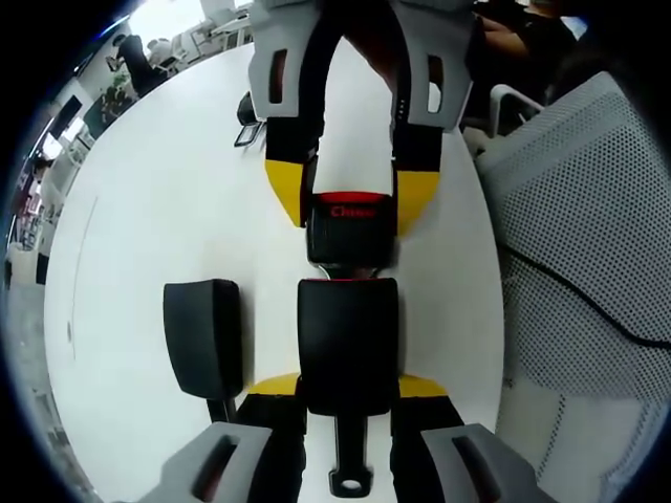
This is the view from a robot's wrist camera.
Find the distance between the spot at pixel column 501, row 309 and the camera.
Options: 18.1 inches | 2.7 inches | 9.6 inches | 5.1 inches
5.1 inches
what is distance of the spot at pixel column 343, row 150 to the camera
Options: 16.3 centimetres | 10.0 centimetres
16.3 centimetres
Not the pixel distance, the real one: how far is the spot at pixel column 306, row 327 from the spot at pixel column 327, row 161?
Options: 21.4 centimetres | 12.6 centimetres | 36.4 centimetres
12.6 centimetres
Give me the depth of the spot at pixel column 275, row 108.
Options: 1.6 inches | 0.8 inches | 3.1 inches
3.1 inches
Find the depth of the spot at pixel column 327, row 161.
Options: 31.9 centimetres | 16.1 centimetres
16.1 centimetres
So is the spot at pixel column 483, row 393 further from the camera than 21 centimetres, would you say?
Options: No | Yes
No
